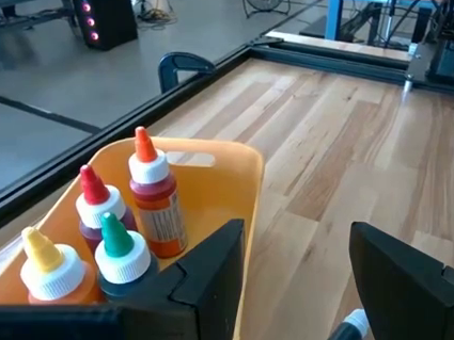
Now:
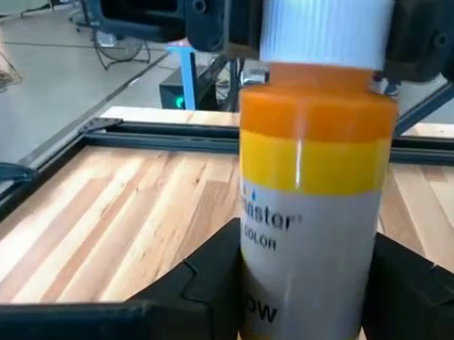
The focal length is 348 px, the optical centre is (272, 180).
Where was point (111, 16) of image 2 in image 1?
moved
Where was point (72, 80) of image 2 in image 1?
[217, 24]
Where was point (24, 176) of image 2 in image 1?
[206, 68]
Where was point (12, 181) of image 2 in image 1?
[196, 71]
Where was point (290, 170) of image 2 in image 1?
out of view
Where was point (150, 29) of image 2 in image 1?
moved
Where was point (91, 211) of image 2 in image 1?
[255, 105]
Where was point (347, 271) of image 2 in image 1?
moved
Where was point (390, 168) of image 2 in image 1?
out of view
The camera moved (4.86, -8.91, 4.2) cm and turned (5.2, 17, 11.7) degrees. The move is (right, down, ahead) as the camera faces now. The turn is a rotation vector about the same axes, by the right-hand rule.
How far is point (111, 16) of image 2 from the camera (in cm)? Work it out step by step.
Same point in image 1: it moved, so can't triangulate
Depth ≈ 14.3 cm
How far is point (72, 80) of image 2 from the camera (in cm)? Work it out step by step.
Same point in image 1: (217, 24)
Lens distortion: small
Without the rotation = (217, 24) rotated by (-5.2, -17, -11.7) degrees = (76, 72)
Parallax in y = 72 − 80 = -8 px, too small to triangulate
Depth ≈ 360.0 cm
